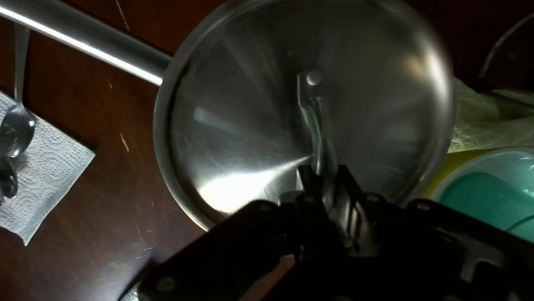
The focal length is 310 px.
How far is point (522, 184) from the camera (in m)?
0.284
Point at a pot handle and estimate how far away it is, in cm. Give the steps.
Location: (54, 19)
Edges: (77, 49), (91, 16)
Span in pixels = √((91 − 77)² + (49 − 16)²) = 36 px
Actual span ≈ 2.1 cm
Distance from the camera = focal length × actual span ÷ span in pixels = 310 × 2.1 ÷ 36 = 18.1 cm
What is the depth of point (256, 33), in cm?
16.2
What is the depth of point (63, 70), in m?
0.280
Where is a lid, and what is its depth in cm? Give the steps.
Location: (234, 143)
Edges: (154, 124), (450, 81)
Span in pixels = √((450 − 154)² + (124 − 81)²) = 299 px
Actual span ≈ 17.2 cm
Distance from the camera = focal length × actual span ÷ span in pixels = 310 × 17.2 ÷ 299 = 17.8 cm
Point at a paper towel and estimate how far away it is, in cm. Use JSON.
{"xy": [54, 160], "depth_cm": 31.4}
